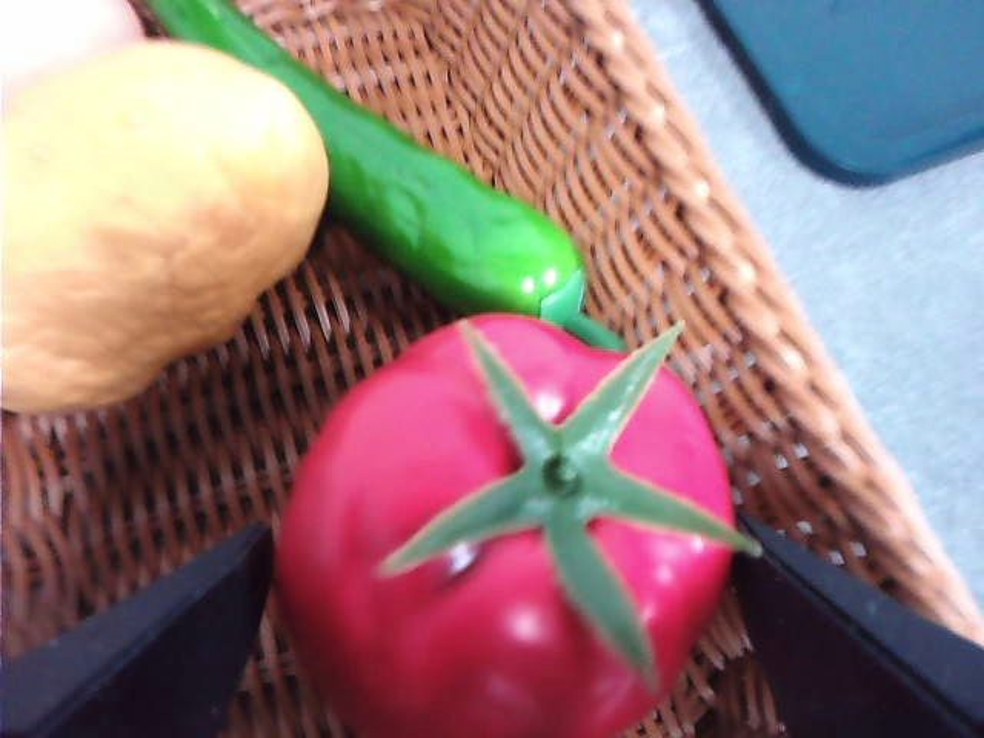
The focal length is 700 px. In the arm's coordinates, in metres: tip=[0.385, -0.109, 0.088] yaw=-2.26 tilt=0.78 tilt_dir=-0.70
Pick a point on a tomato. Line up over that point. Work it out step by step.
Tomato: pixel (501, 538)
Going straight down, the gripper lands at: (509, 537)
Offset right in the image ≈ -0.001 m
Offset up in the image ≈ -0.005 m
Image right, in the arm's axes = (cos(yaw), sin(yaw)) = (cos(-2.26), sin(-2.26)) = (-0.636, -0.772)
Image up, in the arm's axes = (-sin(yaw), cos(yaw)) = (0.772, -0.636)
Move = offset right × image right + offset up × image up = -0.001 × (-0.636, -0.772) + (-0.005) × (0.772, -0.636) = (-0.003, 0.004) m
Target = tip + move = (0.385, -0.109) + (-0.003, 0.004) = (0.382, -0.105) m
Length of the move = √((-0.003)² + 0.004²) = 0.005 m
Lined up before the move (within 0.02 m)? 0.005 < 0.02, so yes
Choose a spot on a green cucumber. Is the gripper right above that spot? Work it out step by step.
Green cucumber: pixel (415, 209)
Going straight down, the gripper lands at: (509, 537)
Offset right in the image ≈ -0.022 m
Offset up in the image ≈ 0.085 m
Image right, in the arm's axes = (cos(yaw), sin(yaw)) = (cos(-2.26), sin(-2.26)) = (-0.636, -0.772)
Image up, in the arm's axes = (-sin(yaw), cos(yaw)) = (0.772, -0.636)
Move = offset right × image right + offset up × image up = -0.022 × (-0.636, -0.772) + 0.085 × (0.772, -0.636) = (0.080, -0.037) m
Target = tip + move = (0.385, -0.109) + (0.080, -0.037) = (0.465, -0.146) m
Length of the move = √(0.080² + (-0.037)²) = 0.088 m
Lined up (within 0.02 m)? 0.088 ≥ 0.02, so no
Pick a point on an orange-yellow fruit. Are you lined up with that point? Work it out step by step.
Orange-yellow fruit: pixel (139, 216)
Going straight down, the gripper lands at: (509, 537)
Offset right in the image ≈ -0.074 m
Offset up in the image ≈ 0.063 m
Image right, in the arm's axes = (cos(yaw), sin(yaw)) = (cos(-2.26), sin(-2.26)) = (-0.636, -0.772)
Image up, in the arm's axes = (-sin(yaw), cos(yaw)) = (0.772, -0.636)
Move = offset right × image right + offset up × image up = -0.074 × (-0.636, -0.772) + 0.063 × (0.772, -0.636) = (0.096, 0.017) m
Target = tip + move = (0.385, -0.109) + (0.096, 0.017) = (0.481, -0.092) m
Length of the move = √(0.096² + 0.017²) = 0.097 m
Lined up (within 0.02 m)? 0.097 ≥ 0.02, so no
